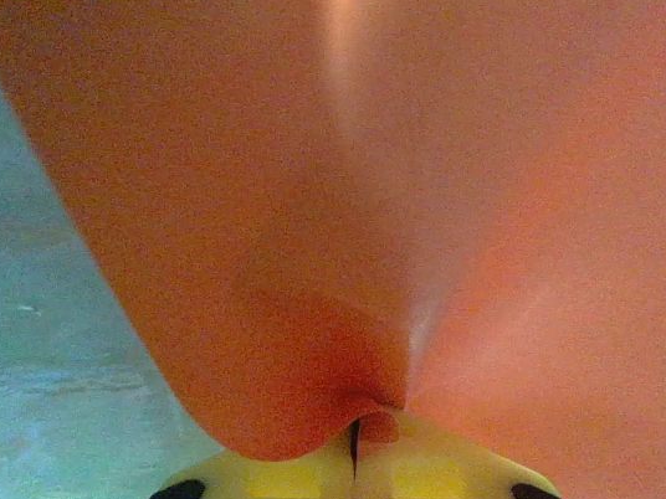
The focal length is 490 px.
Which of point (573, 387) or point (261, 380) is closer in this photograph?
point (261, 380)

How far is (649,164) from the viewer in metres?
0.071

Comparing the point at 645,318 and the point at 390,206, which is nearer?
the point at 390,206

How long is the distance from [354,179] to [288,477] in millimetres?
44

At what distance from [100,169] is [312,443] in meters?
0.050

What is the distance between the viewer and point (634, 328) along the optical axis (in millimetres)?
92

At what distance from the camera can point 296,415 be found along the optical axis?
82 mm

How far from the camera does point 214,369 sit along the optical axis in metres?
0.070

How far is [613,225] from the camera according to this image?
7.6 cm

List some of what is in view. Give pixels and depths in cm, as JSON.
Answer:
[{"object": "paper", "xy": [449, 199], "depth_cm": 6.5}]

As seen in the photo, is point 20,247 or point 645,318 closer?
point 20,247

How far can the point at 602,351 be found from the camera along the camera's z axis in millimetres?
94

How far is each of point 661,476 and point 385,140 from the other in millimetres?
140

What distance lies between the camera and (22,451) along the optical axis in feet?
0.221

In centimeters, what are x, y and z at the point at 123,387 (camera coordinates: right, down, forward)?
(-2.7, 1.8, 6.4)

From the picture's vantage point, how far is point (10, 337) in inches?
2.24

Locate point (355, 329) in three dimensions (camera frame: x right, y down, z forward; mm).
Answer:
(3, 12, 73)

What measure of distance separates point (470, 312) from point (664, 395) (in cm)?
6.9
